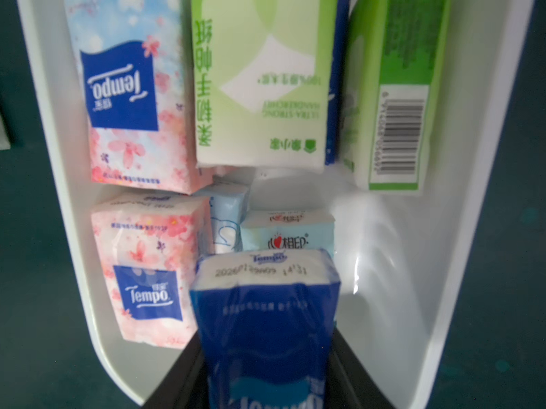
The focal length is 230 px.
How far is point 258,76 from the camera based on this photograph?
83mm

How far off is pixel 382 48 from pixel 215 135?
6.7 centimetres

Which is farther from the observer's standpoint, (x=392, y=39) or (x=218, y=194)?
(x=218, y=194)

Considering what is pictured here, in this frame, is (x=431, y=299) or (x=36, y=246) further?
(x=36, y=246)

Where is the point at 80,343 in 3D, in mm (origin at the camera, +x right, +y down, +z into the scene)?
(-187, 125, 212)

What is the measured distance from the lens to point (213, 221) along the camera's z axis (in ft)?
0.431

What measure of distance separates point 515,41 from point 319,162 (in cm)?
6.4

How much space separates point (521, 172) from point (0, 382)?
502 millimetres

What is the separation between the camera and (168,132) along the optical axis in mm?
93

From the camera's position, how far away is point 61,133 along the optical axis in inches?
3.66

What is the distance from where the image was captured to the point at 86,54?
89 mm

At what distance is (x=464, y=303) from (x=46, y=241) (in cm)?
32.9

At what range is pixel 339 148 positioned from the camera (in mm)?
110

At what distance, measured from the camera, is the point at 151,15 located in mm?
83

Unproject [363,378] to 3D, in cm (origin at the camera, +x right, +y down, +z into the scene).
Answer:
(2.5, 4.5, 6.6)

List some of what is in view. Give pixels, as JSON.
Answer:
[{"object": "dark blue packet", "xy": [263, 318]}]

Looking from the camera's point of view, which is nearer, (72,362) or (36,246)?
(36,246)

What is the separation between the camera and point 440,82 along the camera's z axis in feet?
0.297
